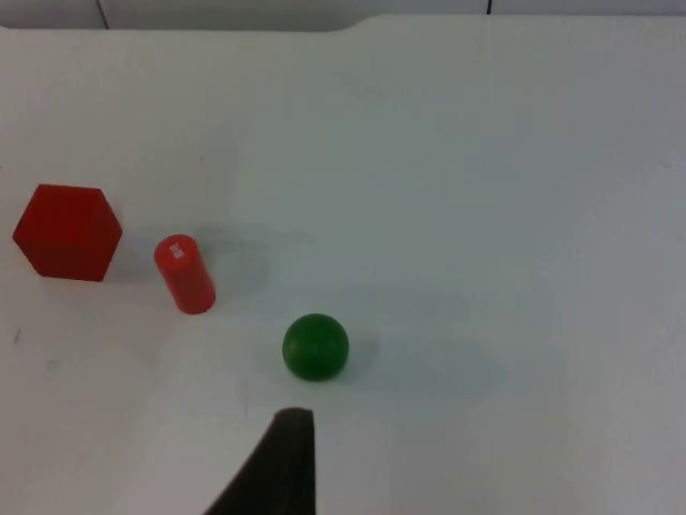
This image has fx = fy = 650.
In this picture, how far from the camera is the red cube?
approximately 45.3cm
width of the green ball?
approximately 4.3cm
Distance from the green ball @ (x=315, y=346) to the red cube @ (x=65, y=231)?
approximately 19.3cm
